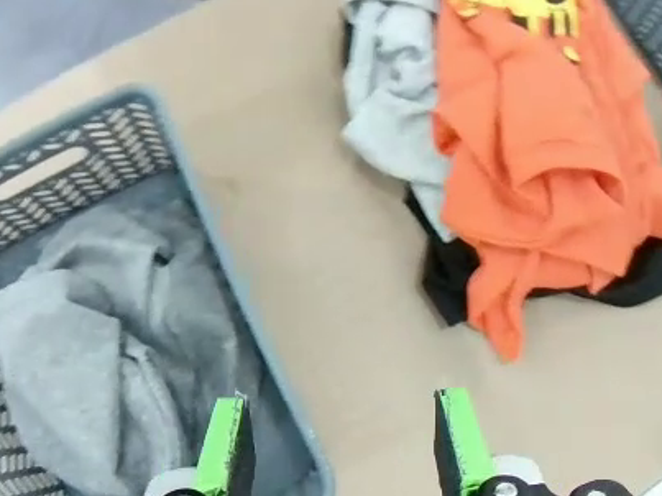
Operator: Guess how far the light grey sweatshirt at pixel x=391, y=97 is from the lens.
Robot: 0.45 m.
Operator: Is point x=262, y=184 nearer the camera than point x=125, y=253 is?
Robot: No.
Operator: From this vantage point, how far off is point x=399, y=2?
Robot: 0.45 m.
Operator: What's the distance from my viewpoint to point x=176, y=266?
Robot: 0.40 m.
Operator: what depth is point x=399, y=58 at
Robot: 0.45 m.
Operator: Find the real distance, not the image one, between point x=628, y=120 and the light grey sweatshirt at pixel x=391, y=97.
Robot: 0.19 m.
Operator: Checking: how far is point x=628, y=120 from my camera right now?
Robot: 0.43 m.
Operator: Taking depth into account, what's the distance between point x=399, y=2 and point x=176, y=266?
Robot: 0.27 m.
